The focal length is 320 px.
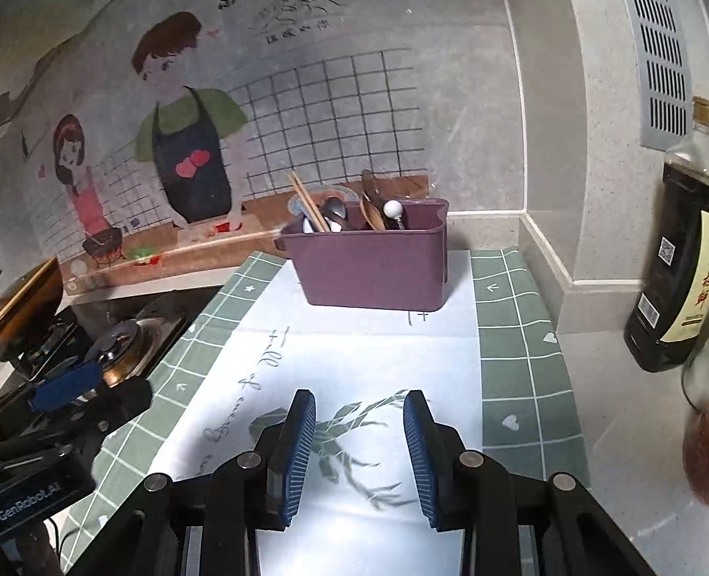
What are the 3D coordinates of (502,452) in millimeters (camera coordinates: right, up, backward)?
(113, -123, -200)

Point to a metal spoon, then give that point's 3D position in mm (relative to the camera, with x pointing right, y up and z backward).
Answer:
(337, 208), at (-22, 102, -401)

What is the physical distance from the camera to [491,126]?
14.72 inches

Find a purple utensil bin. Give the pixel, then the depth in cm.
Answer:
(371,266), 35.0 cm

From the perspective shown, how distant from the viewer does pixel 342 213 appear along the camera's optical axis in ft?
1.324

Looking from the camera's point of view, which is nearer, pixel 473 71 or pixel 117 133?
pixel 473 71

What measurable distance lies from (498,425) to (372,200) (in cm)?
27.9

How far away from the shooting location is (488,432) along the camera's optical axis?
0.219 metres

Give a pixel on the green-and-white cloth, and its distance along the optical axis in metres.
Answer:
[516, 359], 0.271 metres

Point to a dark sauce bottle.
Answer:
(682,256)

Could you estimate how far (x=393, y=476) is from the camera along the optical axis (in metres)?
0.206

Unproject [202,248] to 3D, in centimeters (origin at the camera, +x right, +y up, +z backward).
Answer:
(-29.6, 8.2, -57.2)

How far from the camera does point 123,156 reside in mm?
490

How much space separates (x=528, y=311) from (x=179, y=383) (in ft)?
1.349

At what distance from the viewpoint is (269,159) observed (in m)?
0.464

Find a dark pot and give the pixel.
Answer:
(18, 307)

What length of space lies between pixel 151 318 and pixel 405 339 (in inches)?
16.27

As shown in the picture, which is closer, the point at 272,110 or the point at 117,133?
the point at 272,110

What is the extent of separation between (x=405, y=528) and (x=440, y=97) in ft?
1.557

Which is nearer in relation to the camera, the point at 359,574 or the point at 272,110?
the point at 359,574

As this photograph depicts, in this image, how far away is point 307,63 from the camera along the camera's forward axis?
0.368m

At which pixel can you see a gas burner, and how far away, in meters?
[122,349], 0.358 meters

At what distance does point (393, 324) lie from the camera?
0.355m
